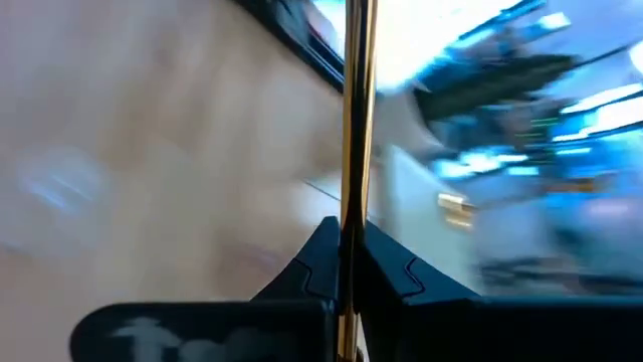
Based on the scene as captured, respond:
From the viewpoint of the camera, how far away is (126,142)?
32.4 cm

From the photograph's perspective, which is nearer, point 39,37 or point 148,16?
point 39,37

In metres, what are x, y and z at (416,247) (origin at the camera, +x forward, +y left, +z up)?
(0.395, -0.117, -0.083)

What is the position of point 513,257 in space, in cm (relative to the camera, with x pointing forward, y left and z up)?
(298.0, -178.4, -72.5)

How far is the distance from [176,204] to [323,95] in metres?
0.381

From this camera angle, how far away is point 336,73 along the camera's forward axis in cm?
66.4

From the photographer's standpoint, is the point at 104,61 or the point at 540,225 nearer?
the point at 104,61

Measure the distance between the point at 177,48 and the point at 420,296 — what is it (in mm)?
441

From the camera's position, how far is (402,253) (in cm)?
7.8

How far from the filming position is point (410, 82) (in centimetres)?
59.7

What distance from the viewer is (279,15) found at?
0.559 m

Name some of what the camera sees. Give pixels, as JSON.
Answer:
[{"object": "gold holder", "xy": [354, 121]}]

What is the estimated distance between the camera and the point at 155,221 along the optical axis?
0.322 meters

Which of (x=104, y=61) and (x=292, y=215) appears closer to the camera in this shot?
(x=104, y=61)

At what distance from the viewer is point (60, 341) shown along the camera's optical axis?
0.795 ft

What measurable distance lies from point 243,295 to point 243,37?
15.00 inches

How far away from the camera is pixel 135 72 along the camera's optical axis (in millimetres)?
355

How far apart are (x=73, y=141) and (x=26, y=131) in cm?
3.2
